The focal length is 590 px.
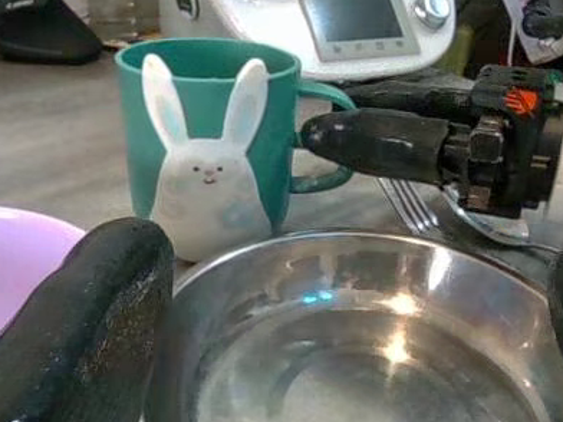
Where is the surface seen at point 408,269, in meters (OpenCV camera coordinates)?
(0.054, 0.025, 0.244)

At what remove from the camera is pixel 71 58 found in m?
0.58

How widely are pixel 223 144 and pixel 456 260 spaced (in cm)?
10.7

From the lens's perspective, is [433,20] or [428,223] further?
[433,20]

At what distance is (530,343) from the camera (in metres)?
0.21

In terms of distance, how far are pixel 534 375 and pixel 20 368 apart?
192 millimetres

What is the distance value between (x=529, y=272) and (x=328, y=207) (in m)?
0.12

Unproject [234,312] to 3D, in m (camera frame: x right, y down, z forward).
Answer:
(-0.018, 0.039, 0.224)

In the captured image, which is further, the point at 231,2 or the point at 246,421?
the point at 231,2

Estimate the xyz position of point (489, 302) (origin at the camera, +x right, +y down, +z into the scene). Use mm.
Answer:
(83, 37, 228)

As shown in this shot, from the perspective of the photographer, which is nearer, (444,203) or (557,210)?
(557,210)

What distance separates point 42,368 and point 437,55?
22.87 inches

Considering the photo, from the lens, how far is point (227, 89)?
0.761 ft

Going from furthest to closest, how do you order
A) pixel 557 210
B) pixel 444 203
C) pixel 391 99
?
pixel 444 203 > pixel 391 99 > pixel 557 210

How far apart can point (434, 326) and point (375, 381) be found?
0.121ft

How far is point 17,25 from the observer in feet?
1.84

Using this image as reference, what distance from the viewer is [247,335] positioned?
8.72 inches

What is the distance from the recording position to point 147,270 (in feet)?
0.29

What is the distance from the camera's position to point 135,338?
83 mm

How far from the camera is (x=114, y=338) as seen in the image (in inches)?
2.92

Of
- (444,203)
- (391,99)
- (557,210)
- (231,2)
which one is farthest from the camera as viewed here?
(231,2)

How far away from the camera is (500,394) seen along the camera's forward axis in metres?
0.20
